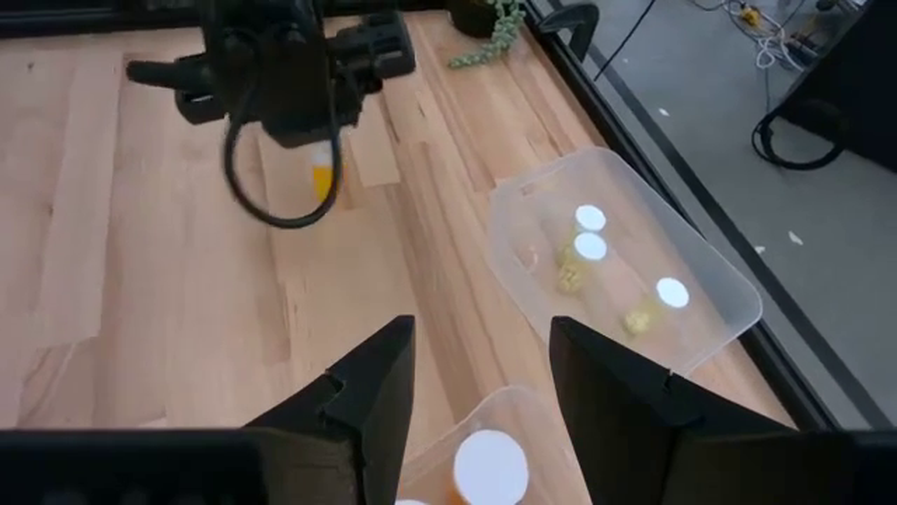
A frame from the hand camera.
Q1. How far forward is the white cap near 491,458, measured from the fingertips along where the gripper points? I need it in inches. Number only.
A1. 4.5

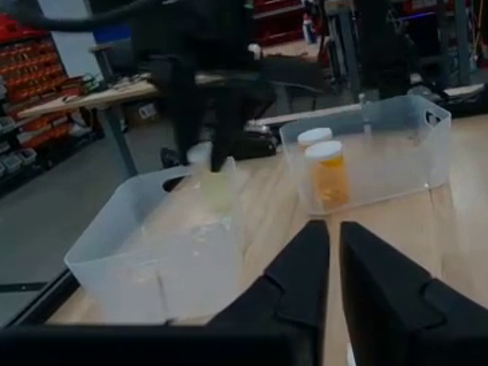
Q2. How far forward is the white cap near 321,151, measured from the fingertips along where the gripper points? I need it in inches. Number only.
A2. 15.5

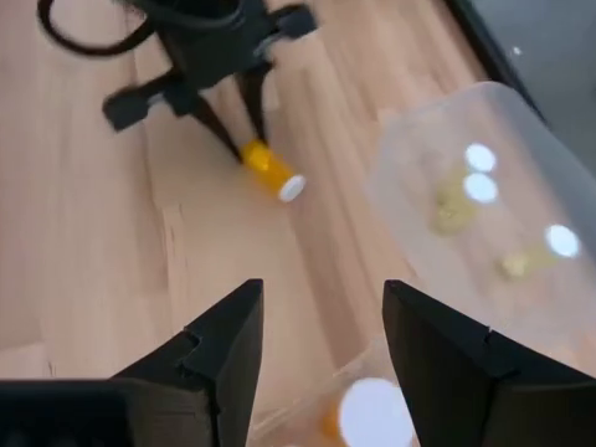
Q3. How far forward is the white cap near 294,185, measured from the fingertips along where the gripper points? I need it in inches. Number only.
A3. 10.0

